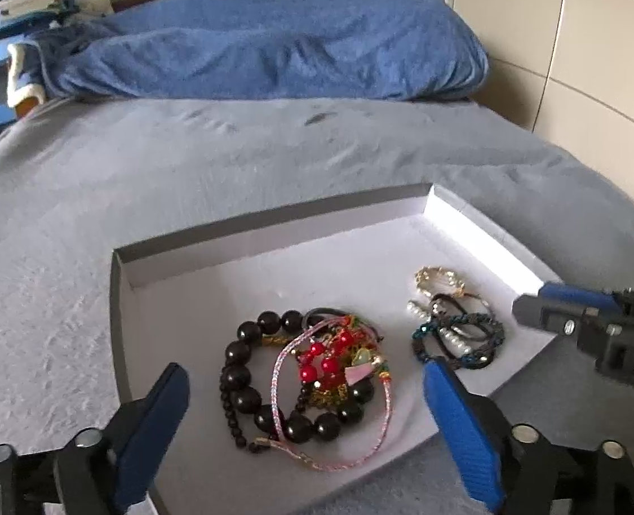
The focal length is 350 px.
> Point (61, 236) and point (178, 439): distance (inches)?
9.7 in.
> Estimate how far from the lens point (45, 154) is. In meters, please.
0.430 m.
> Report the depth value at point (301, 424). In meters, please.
0.152 m.
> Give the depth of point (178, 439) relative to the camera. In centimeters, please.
14.7 cm.
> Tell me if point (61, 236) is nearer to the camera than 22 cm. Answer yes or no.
No.
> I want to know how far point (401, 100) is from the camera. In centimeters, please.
86.9 cm.
